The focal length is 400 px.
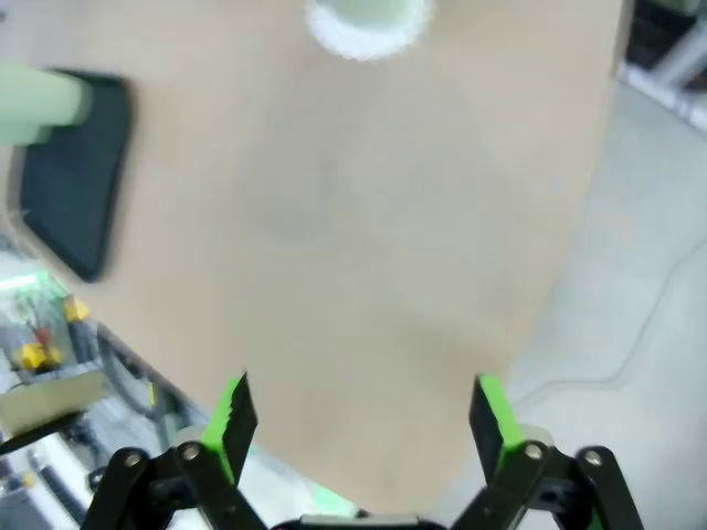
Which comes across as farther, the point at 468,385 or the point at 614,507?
the point at 468,385

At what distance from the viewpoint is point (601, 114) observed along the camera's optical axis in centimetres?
23.3

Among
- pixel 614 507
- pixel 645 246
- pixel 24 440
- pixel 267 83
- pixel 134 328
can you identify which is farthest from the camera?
pixel 645 246

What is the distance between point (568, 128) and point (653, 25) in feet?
3.272

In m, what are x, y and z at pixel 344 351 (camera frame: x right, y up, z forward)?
(-0.009, -0.061, 0.328)

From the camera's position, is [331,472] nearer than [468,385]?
No

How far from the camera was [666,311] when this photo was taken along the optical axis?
0.918 metres

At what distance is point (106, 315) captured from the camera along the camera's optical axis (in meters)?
0.440

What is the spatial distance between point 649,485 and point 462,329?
1.300 metres

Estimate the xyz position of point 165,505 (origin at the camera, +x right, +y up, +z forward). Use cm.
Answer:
(-5.2, -6.3, 9.0)

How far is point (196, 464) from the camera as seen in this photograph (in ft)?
0.291

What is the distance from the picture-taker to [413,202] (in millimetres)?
292

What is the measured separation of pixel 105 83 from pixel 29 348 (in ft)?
2.327

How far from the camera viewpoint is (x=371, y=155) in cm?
29.7

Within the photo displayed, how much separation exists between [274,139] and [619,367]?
3.734ft

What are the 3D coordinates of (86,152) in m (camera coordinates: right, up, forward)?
(-0.340, 0.159, 0.412)

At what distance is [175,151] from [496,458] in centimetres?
38.8

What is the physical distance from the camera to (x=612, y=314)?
3.220 ft

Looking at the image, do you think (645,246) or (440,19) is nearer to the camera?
(440,19)

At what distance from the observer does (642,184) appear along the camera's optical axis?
0.912 metres

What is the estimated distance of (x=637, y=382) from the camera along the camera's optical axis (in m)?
0.964

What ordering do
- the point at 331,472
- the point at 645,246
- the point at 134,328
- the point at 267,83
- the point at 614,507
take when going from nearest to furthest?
the point at 614,507, the point at 267,83, the point at 331,472, the point at 134,328, the point at 645,246

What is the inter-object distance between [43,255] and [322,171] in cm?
49.3
